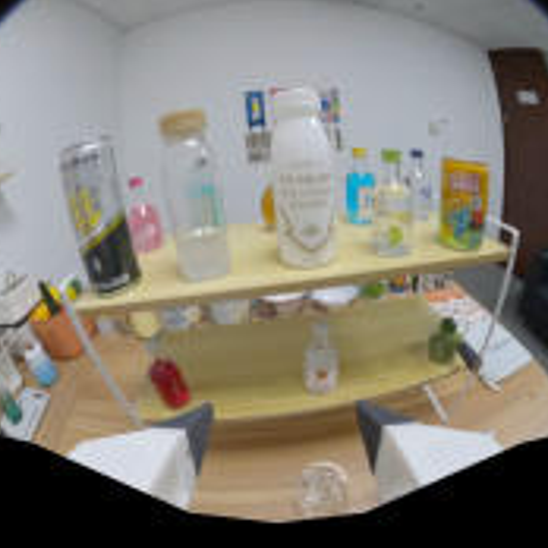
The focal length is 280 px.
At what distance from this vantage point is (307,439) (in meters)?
0.403

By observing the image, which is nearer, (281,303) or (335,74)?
(281,303)

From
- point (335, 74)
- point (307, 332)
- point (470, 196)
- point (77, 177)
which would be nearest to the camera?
point (77, 177)

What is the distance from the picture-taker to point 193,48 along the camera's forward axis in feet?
4.746

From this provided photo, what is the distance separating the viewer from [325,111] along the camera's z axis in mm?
1748

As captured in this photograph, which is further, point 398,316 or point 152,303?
point 398,316

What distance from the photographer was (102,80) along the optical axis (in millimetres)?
1215

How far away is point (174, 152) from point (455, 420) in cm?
57.2

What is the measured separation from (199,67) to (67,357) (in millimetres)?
1982

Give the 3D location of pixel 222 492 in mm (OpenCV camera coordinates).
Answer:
(-82, 338, 317)

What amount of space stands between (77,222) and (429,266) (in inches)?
12.40

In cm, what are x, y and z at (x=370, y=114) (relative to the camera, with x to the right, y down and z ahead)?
(73.3, -122.6, 176.5)

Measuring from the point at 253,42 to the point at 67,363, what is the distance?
7.219 feet

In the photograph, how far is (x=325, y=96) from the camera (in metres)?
1.692

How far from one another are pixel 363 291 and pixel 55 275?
128.0cm

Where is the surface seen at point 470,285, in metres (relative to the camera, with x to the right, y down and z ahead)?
(1.856, 0.101, 2.113)

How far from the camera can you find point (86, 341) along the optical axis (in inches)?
8.87

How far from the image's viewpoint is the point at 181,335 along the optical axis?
0.449 metres

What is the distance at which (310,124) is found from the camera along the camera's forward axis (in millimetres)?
188

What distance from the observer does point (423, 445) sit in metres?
0.068

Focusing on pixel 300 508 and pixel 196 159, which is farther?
pixel 300 508

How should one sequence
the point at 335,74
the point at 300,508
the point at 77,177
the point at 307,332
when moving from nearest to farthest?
the point at 77,177 → the point at 300,508 → the point at 307,332 → the point at 335,74

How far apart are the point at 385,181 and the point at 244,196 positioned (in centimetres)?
186.8
